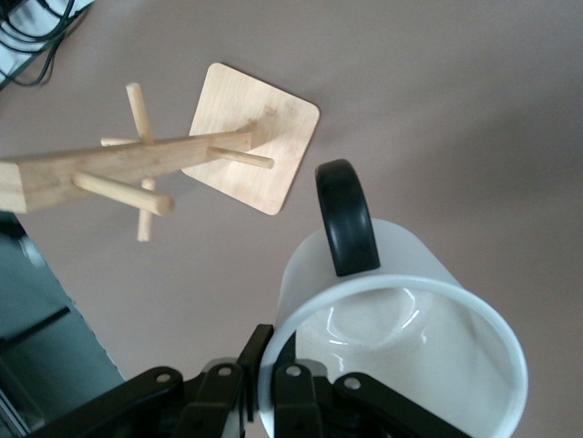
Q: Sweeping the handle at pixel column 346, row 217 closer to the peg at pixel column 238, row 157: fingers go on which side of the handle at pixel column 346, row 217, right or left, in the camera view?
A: right
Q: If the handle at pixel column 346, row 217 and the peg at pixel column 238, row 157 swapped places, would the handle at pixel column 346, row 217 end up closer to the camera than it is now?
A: no
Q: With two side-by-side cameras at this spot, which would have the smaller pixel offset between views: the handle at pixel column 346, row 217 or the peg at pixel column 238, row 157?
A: the peg
